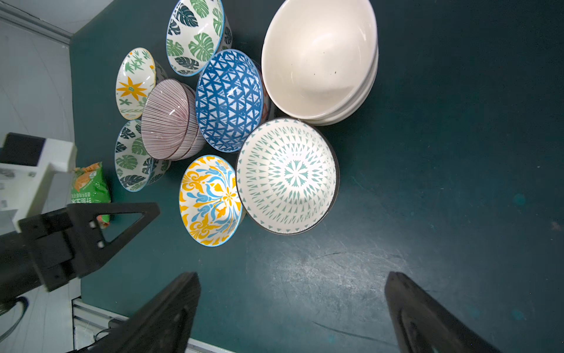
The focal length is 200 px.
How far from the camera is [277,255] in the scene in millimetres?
299

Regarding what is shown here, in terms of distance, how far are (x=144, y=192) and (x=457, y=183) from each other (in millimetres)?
544

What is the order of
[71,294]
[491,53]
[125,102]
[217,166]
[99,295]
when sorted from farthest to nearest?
[71,294], [99,295], [125,102], [217,166], [491,53]

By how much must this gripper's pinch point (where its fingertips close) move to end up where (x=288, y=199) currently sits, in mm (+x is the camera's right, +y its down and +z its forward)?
(4, -19, 164)

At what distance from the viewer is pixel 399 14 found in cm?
23.7

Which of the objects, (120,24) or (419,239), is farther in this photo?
(120,24)

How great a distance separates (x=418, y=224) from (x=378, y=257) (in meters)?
0.059

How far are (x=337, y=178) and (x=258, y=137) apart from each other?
9.8cm

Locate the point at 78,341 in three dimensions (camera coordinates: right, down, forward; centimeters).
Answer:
(-57.3, 43.2, 54.8)

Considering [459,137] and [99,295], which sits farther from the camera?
[99,295]

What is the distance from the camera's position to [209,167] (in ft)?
0.994

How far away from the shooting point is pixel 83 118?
55.7 cm

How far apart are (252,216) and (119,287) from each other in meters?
0.481

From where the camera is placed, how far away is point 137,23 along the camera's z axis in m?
0.457

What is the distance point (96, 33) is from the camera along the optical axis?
0.535m

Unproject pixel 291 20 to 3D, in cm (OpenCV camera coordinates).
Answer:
(0.7, -15.0, 20.9)

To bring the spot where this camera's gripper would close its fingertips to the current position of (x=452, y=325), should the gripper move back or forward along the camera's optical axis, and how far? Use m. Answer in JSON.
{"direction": "back", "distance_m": 0.031}

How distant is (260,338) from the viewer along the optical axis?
1.015 ft

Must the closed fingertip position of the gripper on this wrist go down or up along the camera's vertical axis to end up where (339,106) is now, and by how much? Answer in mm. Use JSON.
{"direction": "up", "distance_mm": 107}

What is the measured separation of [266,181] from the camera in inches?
10.25

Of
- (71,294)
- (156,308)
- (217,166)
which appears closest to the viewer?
(156,308)

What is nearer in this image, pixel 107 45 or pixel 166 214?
pixel 166 214

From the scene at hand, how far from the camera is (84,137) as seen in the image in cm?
55.1

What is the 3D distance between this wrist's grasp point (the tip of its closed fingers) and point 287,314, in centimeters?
24.2

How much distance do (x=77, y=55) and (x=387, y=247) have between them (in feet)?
2.958

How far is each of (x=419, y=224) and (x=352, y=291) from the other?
4.51 inches

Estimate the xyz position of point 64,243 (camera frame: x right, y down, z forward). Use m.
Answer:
(-0.206, 0.061, 0.184)
